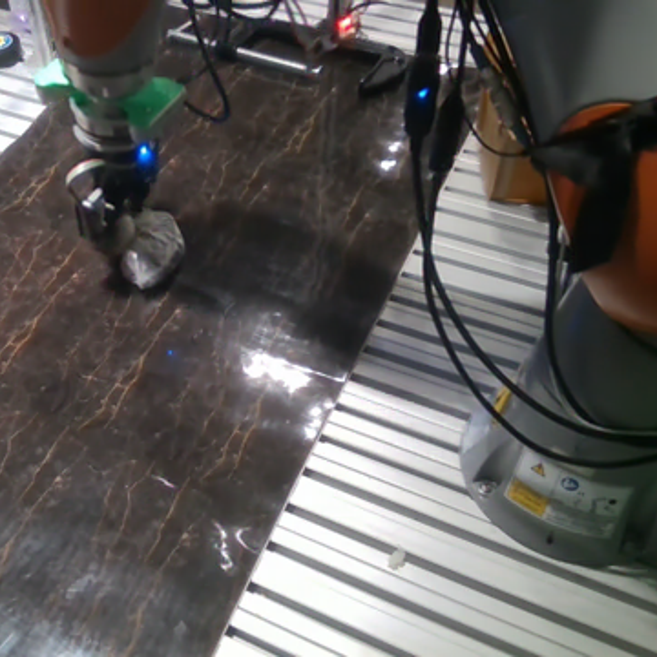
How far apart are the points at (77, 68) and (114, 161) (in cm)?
12.6
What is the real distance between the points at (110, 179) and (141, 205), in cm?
12.0
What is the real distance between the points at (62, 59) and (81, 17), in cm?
7.2
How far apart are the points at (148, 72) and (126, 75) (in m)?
0.036
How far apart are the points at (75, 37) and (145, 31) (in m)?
0.066
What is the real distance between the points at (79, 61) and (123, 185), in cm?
18.7
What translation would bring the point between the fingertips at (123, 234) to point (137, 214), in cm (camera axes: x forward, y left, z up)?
1.6, -1.7, 2.7
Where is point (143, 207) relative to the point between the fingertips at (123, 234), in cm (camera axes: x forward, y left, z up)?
-0.1, -2.5, 3.4
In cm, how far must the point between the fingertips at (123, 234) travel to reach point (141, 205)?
4.3
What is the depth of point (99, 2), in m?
0.733
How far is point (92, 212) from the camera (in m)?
0.934
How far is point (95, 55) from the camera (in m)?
0.789
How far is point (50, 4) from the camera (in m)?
0.753
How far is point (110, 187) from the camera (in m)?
0.948
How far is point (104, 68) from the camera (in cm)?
80.2
